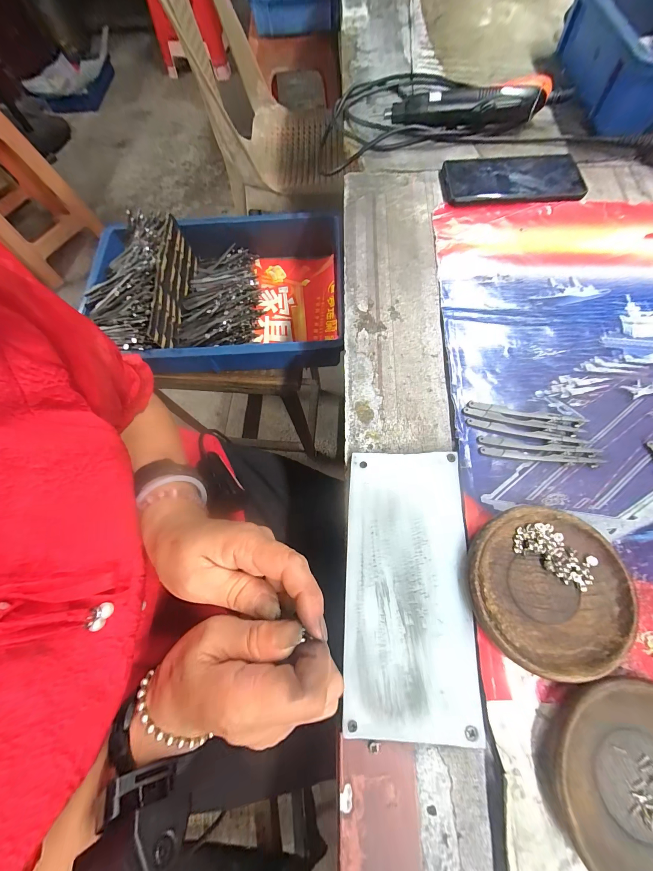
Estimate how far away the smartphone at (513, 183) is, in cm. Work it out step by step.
Edge pixels: (439, 185), (582, 176)
Real size across the line of sight ~ 18.0 cm
Size in pixels = sqrt((582 - 439)**2 + (185 - 176)**2) = 143 px
Focal length ~ 300 px
Distance from the camera = focal length * real size / size in pixels = 300 * 18.0 / 143 = 37.8 cm
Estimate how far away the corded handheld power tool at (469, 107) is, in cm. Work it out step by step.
Edge pixels: (389, 117), (570, 97)
Real size across the line of sight ~ 24.2 cm
Size in pixels = sqrt((570 - 389)**2 + (117 - 97)**2) = 182 px
Distance from the camera = focal length * real size / size in pixels = 300 * 24.2 / 182 = 39.9 cm
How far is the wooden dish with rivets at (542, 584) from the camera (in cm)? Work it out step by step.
Edge pixels: (552, 509), (553, 681)
Real size across the line of sight ~ 12.7 cm
Size in pixels = sqrt((553 - 552)**2 + (681 - 509)**2) = 172 px
Distance from the camera = focal length * real size / size in pixels = 300 * 12.7 / 172 = 22.2 cm
